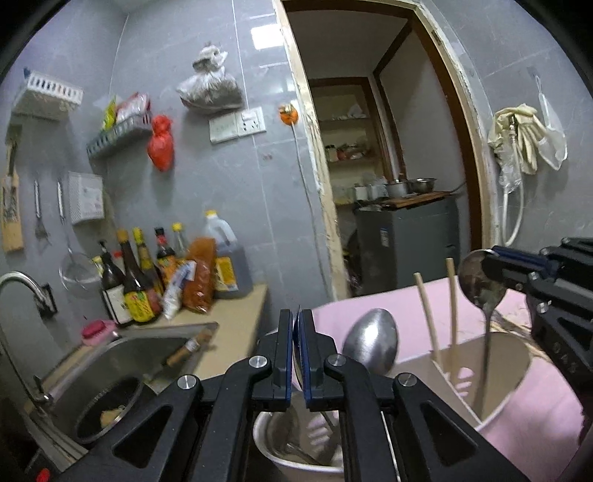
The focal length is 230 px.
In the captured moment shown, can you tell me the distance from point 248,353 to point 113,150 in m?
0.819

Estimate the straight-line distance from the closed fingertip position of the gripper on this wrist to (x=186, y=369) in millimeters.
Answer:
312

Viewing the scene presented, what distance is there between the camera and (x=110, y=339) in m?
0.451

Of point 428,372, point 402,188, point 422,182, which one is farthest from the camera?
point 402,188

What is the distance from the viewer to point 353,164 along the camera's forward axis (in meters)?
1.931

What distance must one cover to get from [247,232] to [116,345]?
20.38 inches

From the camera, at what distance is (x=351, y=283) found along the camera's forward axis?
1.705 m

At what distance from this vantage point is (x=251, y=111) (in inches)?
23.11

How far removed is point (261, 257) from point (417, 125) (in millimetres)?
1448

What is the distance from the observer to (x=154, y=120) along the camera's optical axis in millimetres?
527

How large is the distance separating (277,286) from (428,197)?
0.963 m

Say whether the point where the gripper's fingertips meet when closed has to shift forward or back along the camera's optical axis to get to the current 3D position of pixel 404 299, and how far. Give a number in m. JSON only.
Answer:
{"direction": "forward", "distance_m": 0.276}

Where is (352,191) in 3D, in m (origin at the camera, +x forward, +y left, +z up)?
(1.873, -0.513, 0.582)

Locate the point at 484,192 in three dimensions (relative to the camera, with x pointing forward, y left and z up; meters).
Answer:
(0.674, -0.801, 0.275)

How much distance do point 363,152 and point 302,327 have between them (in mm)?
2102

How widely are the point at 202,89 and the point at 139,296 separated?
0.606 meters

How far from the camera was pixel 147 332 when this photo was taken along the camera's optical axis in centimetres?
48.5

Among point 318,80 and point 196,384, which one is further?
point 318,80

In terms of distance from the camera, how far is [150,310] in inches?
20.60

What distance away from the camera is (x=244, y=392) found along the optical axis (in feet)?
0.202

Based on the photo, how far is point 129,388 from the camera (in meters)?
0.323

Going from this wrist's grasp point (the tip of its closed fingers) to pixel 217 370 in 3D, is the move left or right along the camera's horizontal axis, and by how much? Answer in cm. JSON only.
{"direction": "left", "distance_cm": 12.3}

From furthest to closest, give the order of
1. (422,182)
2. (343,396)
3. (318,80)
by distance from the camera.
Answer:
(318,80), (422,182), (343,396)

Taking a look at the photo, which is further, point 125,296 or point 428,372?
point 125,296

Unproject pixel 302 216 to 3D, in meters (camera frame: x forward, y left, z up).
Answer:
(0.676, -0.028, 0.124)

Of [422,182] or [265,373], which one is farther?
[422,182]

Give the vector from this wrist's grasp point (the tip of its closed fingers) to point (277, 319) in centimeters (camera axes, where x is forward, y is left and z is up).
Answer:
(61.8, 5.3, -16.9)
